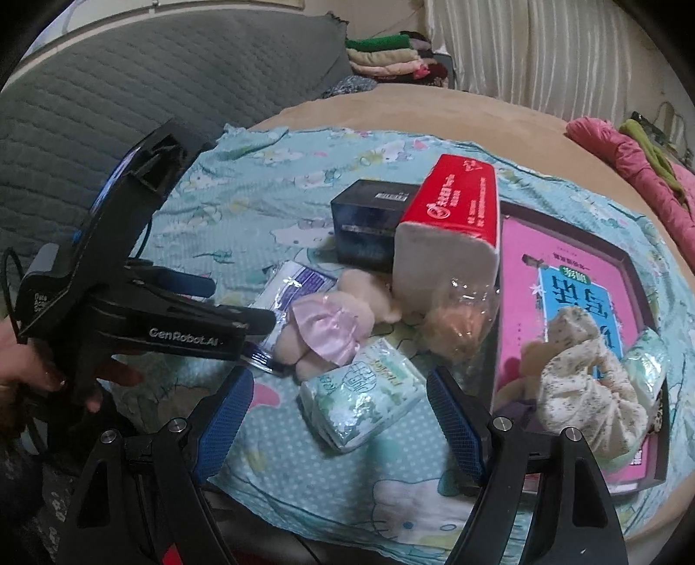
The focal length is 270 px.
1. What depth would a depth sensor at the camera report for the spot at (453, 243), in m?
Relative to the camera, the spot at (453, 243) sits at a depth of 0.161 meters.
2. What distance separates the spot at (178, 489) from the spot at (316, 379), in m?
Measured point to point, the spot at (178, 489) and the spot at (316, 379) are 0.123 meters apart.
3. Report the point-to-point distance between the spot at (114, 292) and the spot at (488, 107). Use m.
The segment joining the spot at (114, 292) and the spot at (488, 107) has a length of 1.381 meters.
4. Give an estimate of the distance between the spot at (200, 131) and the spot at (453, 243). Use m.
A string stretched from the spot at (200, 131) to the spot at (453, 243) would measure 0.799 meters.
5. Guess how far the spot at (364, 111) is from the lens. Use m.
The camera sees the spot at (364, 111) at a depth of 0.702 meters.
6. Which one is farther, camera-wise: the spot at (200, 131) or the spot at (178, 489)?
Given the spot at (200, 131) and the spot at (178, 489), the farther one from the lens is the spot at (200, 131).
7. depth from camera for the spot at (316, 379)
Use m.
In camera coordinates, the spot at (316, 379) has a depth of 0.166 meters.
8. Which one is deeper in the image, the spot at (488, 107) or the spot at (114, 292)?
As for the spot at (114, 292) and the spot at (488, 107), the farther away is the spot at (488, 107).
